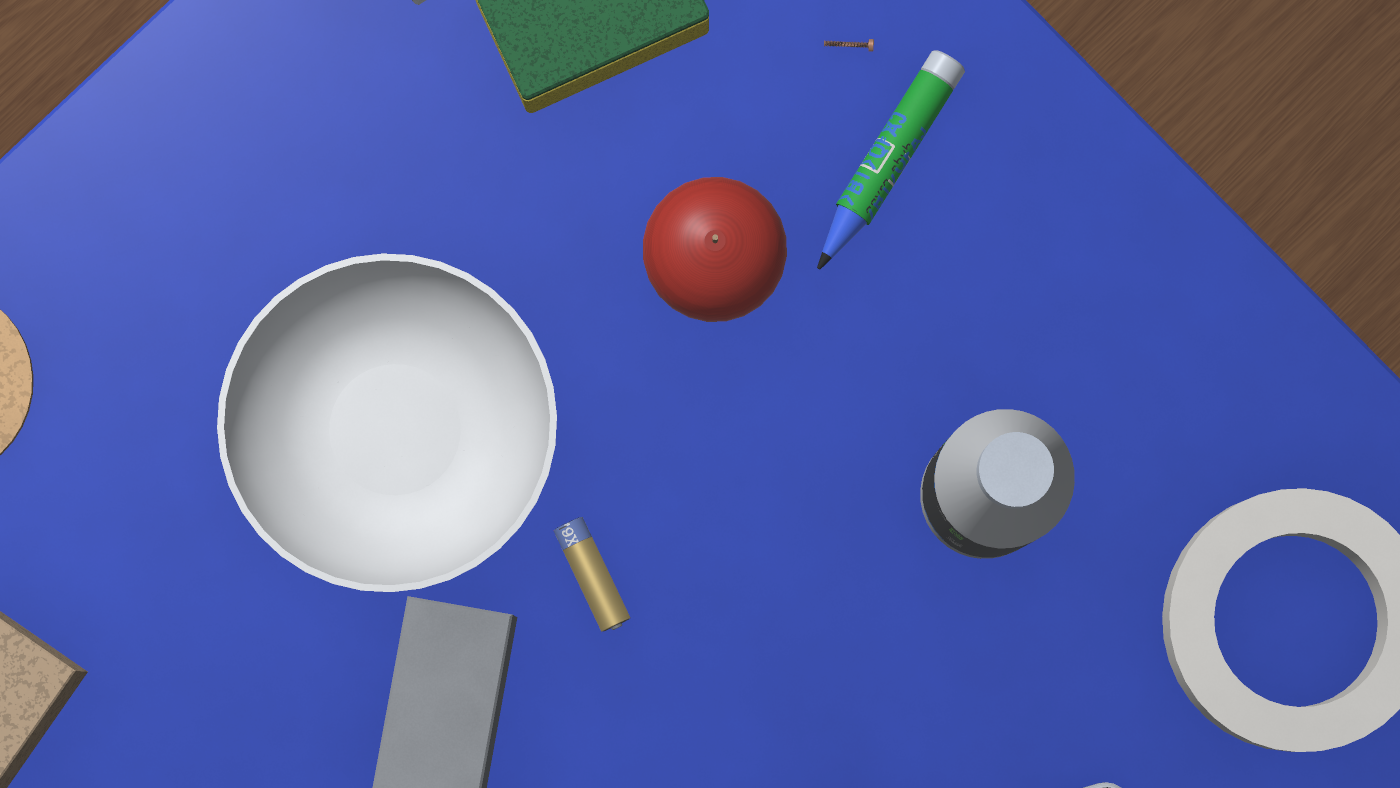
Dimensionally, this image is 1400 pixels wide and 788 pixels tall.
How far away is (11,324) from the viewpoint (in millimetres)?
1578

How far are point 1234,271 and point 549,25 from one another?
1.066 ft

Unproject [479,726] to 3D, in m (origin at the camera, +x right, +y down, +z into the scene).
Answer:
(-0.095, 0.143, 1.523)

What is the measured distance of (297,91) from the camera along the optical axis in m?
1.592

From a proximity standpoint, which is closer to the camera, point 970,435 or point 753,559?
point 970,435

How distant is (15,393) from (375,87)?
0.211 m

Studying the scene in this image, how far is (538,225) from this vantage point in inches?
62.45

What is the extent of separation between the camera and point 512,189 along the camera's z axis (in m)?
1.588

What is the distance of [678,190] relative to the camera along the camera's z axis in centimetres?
154.5

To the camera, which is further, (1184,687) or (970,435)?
(1184,687)

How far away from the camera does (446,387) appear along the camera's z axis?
1575mm

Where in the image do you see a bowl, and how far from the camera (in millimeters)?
[387,422], 1574 millimeters

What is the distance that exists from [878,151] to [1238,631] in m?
0.266

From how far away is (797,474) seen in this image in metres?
1.576

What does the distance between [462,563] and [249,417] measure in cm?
11.6

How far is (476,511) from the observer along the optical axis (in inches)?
61.45

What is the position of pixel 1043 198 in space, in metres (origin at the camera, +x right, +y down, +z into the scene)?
(0.154, -0.088, 1.588)

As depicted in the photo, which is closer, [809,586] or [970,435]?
[970,435]
